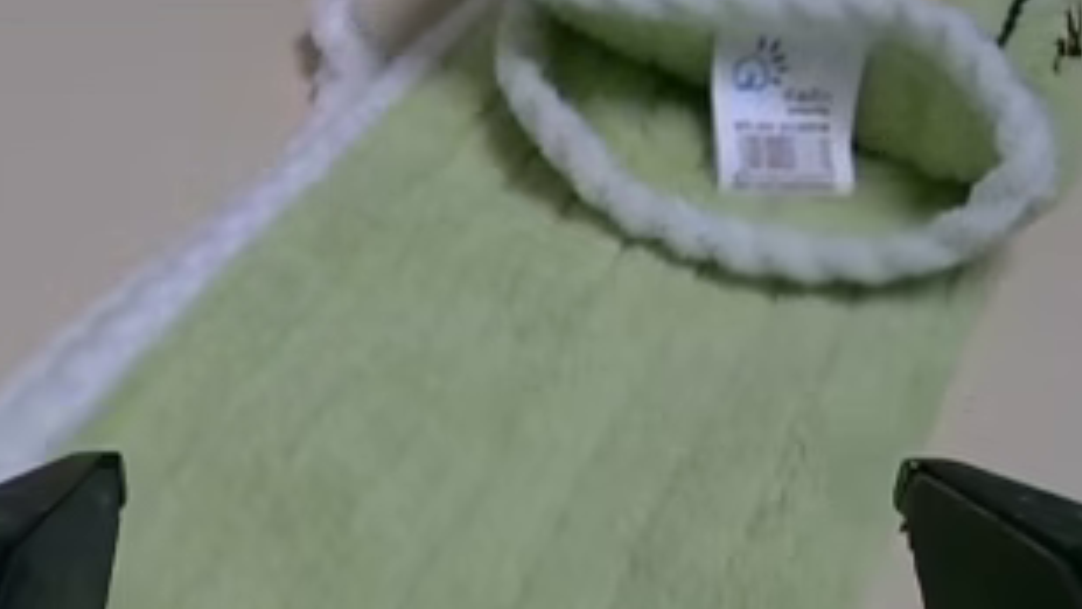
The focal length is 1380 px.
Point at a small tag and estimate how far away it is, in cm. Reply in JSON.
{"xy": [779, 103], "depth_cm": 23.7}
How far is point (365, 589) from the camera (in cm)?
17.9
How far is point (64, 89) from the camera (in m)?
0.252
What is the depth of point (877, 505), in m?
0.196
